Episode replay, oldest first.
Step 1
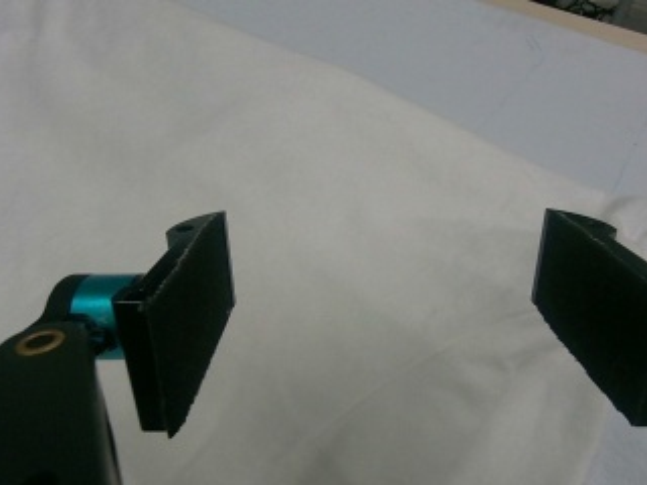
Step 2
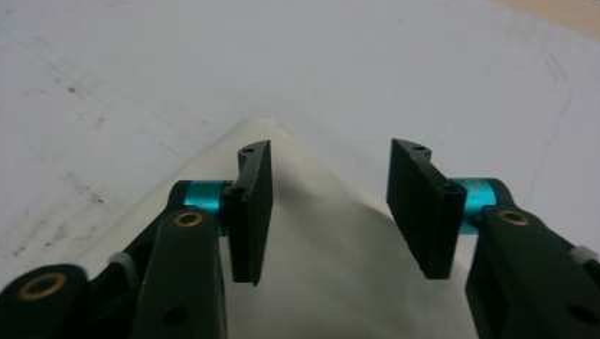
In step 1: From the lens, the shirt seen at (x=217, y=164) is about 0.202 m away.
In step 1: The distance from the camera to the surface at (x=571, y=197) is 0.200 m.
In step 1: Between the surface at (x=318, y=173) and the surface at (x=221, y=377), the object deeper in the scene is the surface at (x=318, y=173).
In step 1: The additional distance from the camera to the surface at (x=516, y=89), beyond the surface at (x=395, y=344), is 0.105 m.
